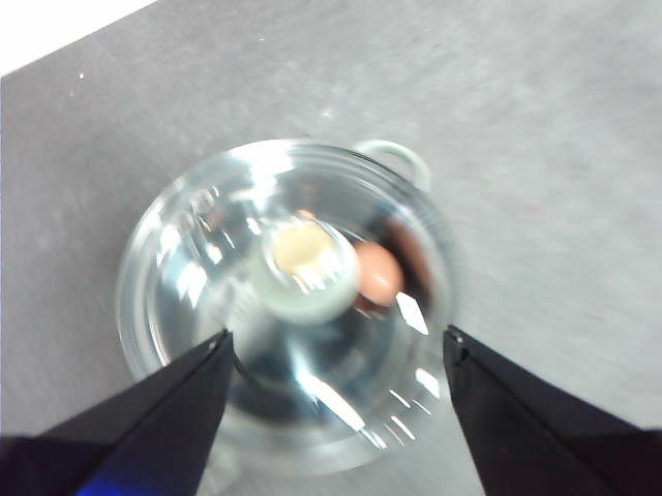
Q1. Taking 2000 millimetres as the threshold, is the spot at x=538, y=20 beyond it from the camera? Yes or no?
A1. No.

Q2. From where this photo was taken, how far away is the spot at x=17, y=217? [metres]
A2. 0.486 metres.

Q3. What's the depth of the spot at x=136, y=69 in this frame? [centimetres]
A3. 57.5 centimetres.

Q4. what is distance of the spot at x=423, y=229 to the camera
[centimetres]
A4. 37.1 centimetres.

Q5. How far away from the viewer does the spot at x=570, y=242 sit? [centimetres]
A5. 52.1 centimetres.

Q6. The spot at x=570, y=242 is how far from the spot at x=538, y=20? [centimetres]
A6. 34.4 centimetres.

